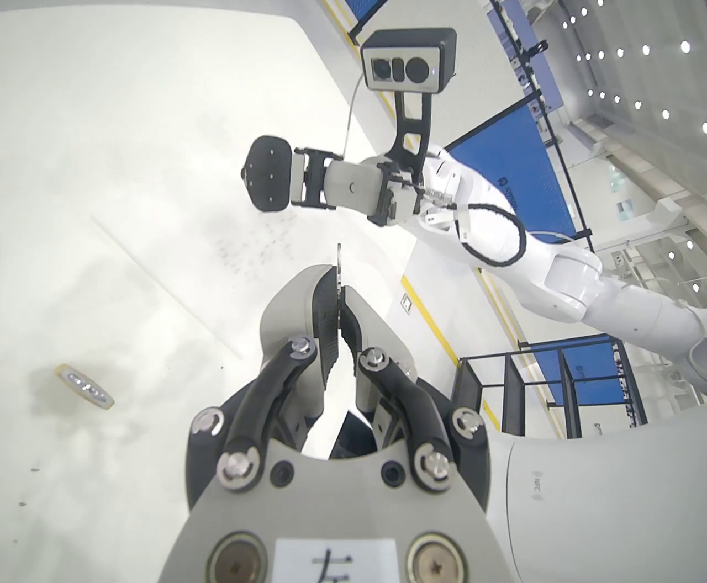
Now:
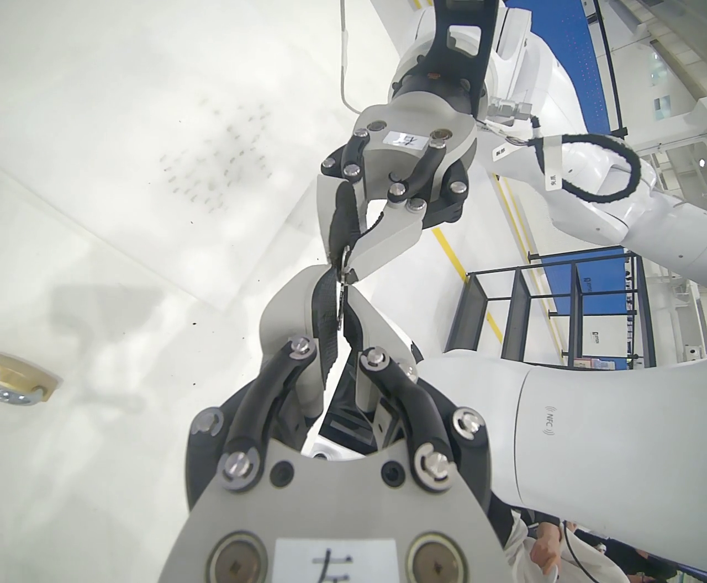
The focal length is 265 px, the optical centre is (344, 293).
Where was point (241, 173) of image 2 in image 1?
[272, 255]
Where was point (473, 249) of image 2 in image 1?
[462, 334]
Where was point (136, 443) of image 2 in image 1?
[157, 469]
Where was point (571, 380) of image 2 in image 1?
[559, 446]
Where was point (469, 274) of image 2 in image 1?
[461, 359]
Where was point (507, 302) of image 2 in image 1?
[501, 389]
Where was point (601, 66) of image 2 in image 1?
[561, 180]
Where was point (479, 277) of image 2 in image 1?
[471, 363]
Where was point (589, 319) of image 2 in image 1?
[588, 410]
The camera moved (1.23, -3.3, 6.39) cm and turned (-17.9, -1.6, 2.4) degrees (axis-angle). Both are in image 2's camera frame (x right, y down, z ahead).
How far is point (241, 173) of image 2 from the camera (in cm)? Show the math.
Same point in image 1: (272, 255)
Lens distortion: small
Corrected for the turn = (272, 255) rotated by (17.9, 1.6, -2.4) degrees = (270, 167)
Shift in x = 270 - 241 = 29 px
Pixels from centre = 270 - 344 = -74 px
Depth = (focal length * move right - pixels from centre * move ahead) / shift = (265 * 1.23 - (-74) * 6.39) / 29 = (325.95 - (-472.86)) / 29 = 798.81 / 29 = 27.5 cm
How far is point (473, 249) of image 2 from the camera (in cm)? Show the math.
Same point in image 1: (462, 334)
Lens distortion: small
Corrected for the turn = (462, 334) rotated by (17.9, 1.6, -2.4) degrees = (471, 245)
Shift in y = 245 - 249 = -4 px, too small to triangulate
Depth by eye: about 267.5 cm
